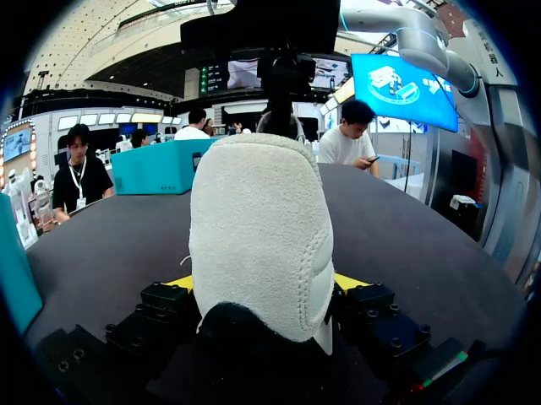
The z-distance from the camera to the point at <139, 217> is 28.5 centimetres.
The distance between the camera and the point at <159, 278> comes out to 14.8 centimetres.
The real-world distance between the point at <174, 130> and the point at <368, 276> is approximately 831.3 centimetres.
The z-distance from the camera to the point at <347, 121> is 102.5 centimetres.
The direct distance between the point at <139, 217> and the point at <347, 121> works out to 123.1 centimetres.
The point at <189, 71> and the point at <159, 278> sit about 820.4 centimetres from each other.
